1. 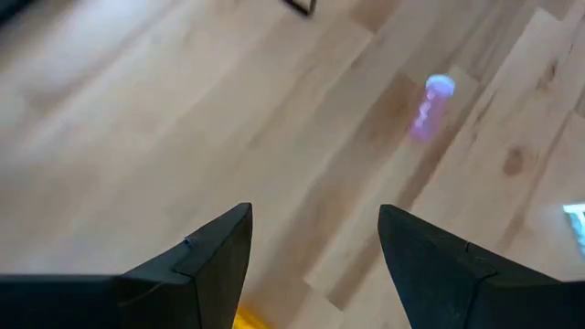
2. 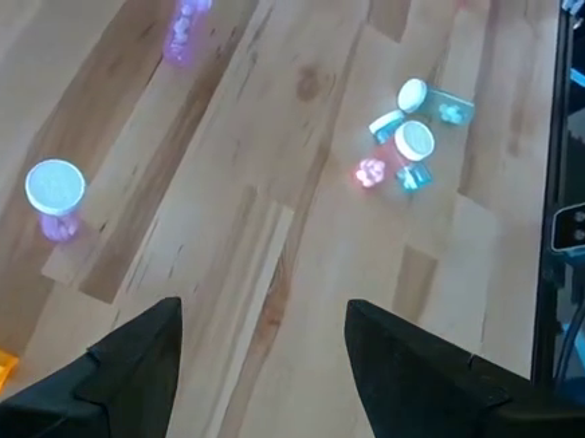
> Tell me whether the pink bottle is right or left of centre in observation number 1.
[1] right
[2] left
1
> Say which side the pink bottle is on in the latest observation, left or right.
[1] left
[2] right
1
